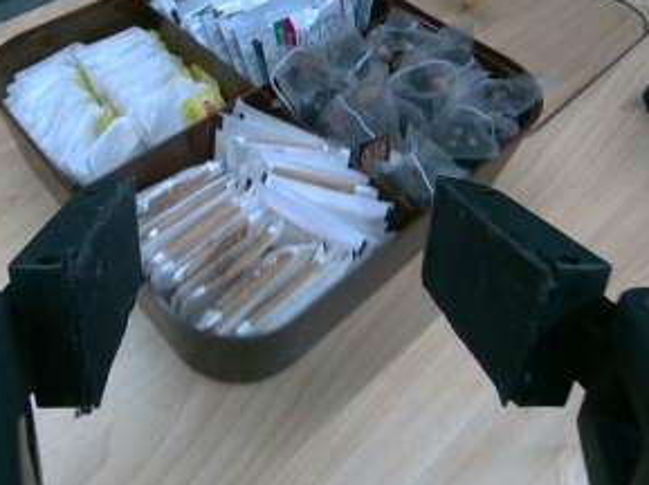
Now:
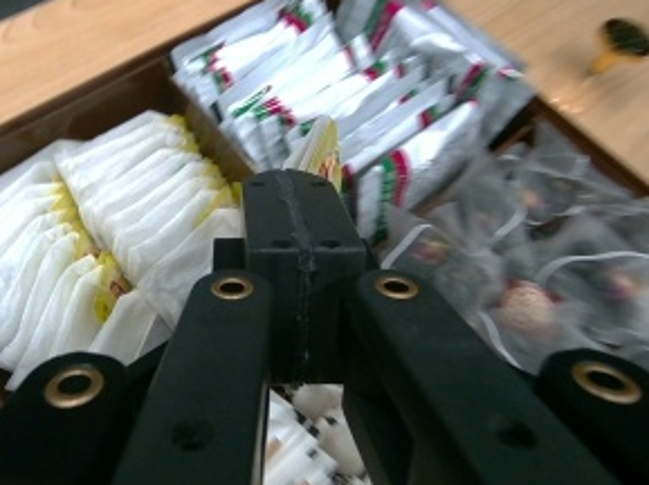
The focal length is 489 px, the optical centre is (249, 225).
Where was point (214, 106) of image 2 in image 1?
[173, 12]
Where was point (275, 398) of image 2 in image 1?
[211, 163]
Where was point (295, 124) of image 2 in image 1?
[223, 15]
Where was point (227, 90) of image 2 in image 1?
[182, 3]
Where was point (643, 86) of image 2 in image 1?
[506, 13]
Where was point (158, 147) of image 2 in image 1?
[140, 44]
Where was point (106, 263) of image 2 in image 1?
[107, 107]
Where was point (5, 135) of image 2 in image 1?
[44, 32]
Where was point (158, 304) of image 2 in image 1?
[139, 125]
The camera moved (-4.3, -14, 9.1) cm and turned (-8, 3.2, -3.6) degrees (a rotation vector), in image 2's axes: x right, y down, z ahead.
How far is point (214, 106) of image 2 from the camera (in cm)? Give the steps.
Match in image 1: (173, 12)
Lens distortion: small
With the camera's turn undone = (173, 12) rotated by (8, -3.2, 3.6) degrees = (155, -84)
Parallax in y = -84 − 106 = -190 px
Pixels from centre = -84 − 225 = -309 px
Depth = (focal length × move down − pixels from centre × move ahead) ÷ parallax = (489 × (-14) − (-309) × 9.1) ÷ (-190) = (-6846 − (-2811.9)) ÷ (-190) = -4034.1 ÷ (-190) = 21.2 cm
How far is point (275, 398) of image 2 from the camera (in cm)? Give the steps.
Match in image 1: (211, 163)
Lens distortion: small
With the camera's turn undone = (211, 163) rotated by (8, -3.2, 3.6) degrees = (188, 88)
Parallax in y = 88 − 398 = -310 px
Pixels from centre = 88 − 225 = -137 px
Depth = (focal length × move down − pixels from centre × move ahead) ÷ parallax = (489 × (-14) − (-137) × 9.1) ÷ (-310) = (-6846 − (-1246.7)) ÷ (-310) = -5599.3 ÷ (-310) = 18.1 cm
